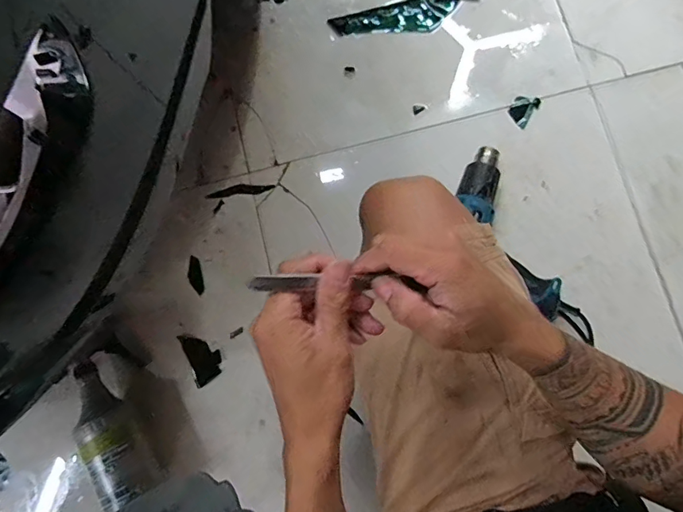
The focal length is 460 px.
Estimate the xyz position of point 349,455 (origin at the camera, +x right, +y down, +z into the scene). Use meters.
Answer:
(0.012, 0.304, 0.702)

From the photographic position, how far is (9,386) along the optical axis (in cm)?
43.8

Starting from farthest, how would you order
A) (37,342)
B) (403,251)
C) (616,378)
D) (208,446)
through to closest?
(208,446)
(37,342)
(616,378)
(403,251)

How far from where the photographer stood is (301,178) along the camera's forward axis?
2.593ft

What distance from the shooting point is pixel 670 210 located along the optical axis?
2.484 feet

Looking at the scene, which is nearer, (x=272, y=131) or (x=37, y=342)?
(x=37, y=342)

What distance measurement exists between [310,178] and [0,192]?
22.75 inches

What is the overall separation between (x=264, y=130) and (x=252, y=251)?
215mm

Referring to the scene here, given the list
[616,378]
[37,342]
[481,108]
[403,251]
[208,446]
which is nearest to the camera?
[403,251]

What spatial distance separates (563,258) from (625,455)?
45.8cm

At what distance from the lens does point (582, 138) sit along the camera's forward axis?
78.7 centimetres

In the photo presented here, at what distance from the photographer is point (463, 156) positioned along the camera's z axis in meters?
0.78

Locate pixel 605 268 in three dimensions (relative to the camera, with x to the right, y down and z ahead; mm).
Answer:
(428, 20, 746)

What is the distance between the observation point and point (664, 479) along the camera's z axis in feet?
1.10

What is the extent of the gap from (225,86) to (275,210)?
233 mm

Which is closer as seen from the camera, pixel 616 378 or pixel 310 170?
pixel 616 378

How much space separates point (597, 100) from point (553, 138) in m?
0.10

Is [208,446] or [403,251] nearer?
[403,251]

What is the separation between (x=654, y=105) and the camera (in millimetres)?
780

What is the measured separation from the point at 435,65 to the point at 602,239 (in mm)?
408

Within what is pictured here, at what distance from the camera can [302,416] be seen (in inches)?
10.74

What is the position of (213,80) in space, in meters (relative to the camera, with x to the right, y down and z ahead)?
(-0.217, -0.298, 0.779)

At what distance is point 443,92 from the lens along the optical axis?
798mm
